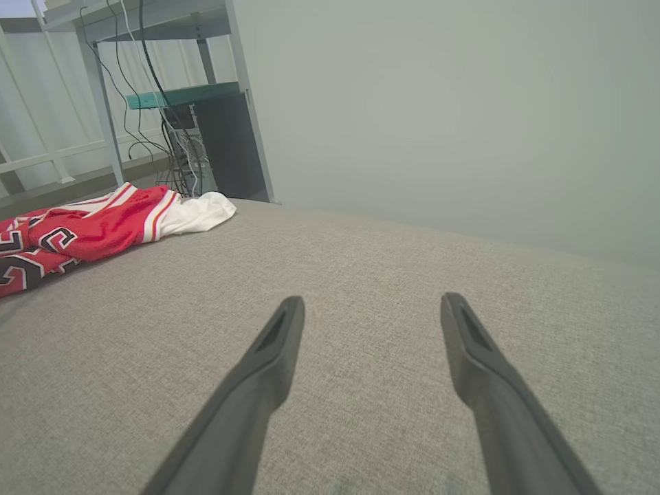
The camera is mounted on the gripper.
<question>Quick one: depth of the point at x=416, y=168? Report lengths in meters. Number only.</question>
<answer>0.663</answer>
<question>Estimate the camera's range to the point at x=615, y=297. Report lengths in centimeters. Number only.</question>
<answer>22.7</answer>
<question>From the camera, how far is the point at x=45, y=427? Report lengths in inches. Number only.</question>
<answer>7.8</answer>
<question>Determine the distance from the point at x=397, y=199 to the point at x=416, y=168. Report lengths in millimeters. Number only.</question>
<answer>81</answer>
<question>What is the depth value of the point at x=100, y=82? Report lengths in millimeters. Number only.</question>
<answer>1377</answer>
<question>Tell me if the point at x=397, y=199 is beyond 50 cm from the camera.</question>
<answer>Yep.</answer>
